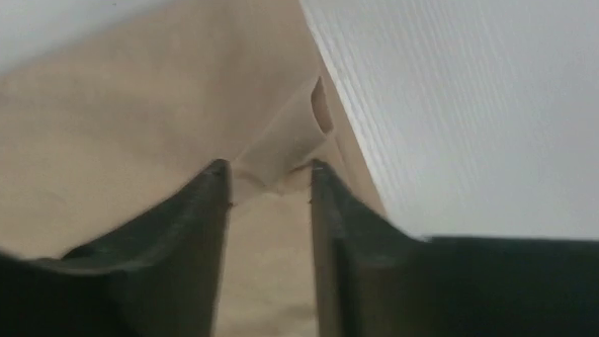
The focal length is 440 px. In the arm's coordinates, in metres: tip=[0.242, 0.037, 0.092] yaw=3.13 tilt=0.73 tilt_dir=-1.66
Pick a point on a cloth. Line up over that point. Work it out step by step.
Cloth: at (37, 158)
Going straight down, the gripper lands at: (261, 130)
Offset right in the picture ≈ -0.115 m
Offset up in the picture ≈ -0.013 m
Picture right, in the arm's axes = (cos(yaw), sin(yaw)) = (cos(3.13), sin(3.13)) = (-1.000, 0.012)
Picture up, in the arm's axes = (-sin(yaw), cos(yaw)) = (-0.012, -1.000)
Move = offset right · picture right + offset up · picture up = -0.115 · (-1.000, 0.012) + (-0.013) · (-0.012, -1.000) = (0.115, 0.012) m
New position = tip + move = (0.242, 0.037) + (0.115, 0.012) = (0.357, 0.049) m
Distance to move = √(0.115² + 0.012²) = 0.116 m
Lined up before the move (within 0.02 m)? 0.116 ≥ 0.02, so no
